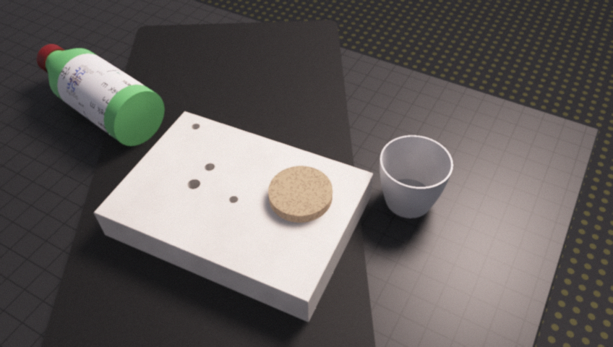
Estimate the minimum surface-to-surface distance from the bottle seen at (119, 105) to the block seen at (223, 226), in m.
0.027
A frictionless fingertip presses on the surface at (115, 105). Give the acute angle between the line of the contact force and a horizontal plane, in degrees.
57
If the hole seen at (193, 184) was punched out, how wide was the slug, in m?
0.011
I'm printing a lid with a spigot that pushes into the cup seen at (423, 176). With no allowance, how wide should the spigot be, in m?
0.056
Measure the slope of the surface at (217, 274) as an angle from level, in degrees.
90
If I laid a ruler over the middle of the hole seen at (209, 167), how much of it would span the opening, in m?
0.009
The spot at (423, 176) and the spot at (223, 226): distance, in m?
0.183
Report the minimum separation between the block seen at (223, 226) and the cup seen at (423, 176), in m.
0.005
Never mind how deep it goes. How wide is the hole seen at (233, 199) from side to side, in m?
0.008
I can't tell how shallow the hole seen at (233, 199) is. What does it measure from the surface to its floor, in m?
0.008
